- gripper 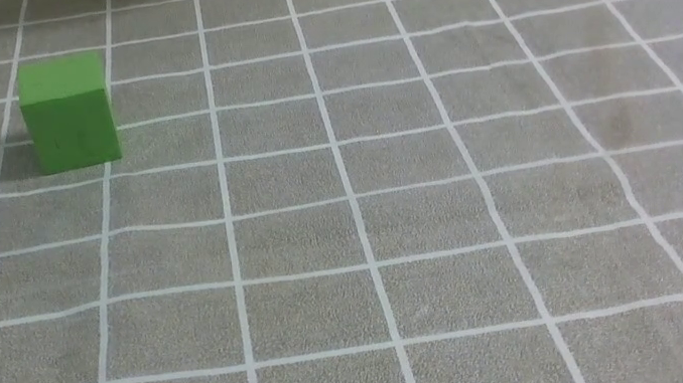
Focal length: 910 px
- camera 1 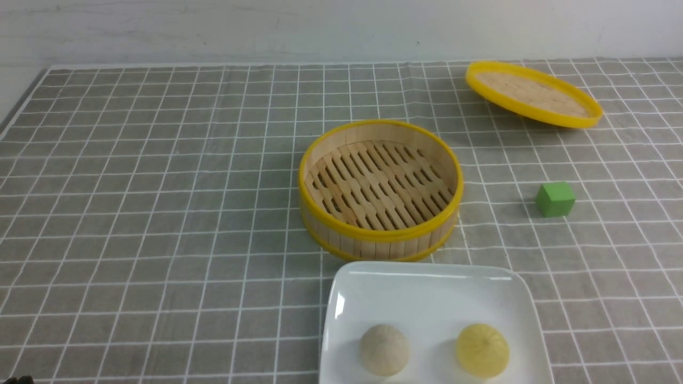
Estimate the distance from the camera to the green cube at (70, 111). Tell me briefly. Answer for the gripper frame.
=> Estimated at 37.3 centimetres.
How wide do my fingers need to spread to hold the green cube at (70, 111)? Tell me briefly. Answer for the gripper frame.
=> Around 3.5 centimetres, I'd say.
